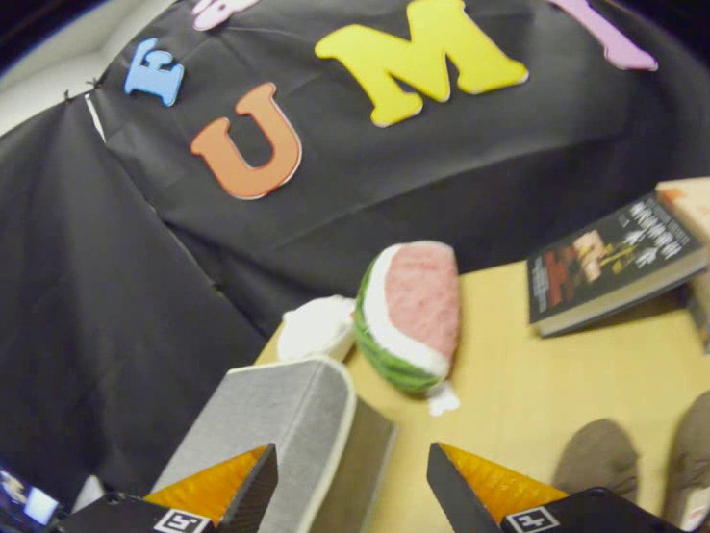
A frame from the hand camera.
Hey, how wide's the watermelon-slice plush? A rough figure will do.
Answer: 14cm.
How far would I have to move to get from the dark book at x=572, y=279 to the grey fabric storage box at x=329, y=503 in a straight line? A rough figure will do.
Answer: 43cm.
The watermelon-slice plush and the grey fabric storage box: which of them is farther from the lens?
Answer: The watermelon-slice plush.
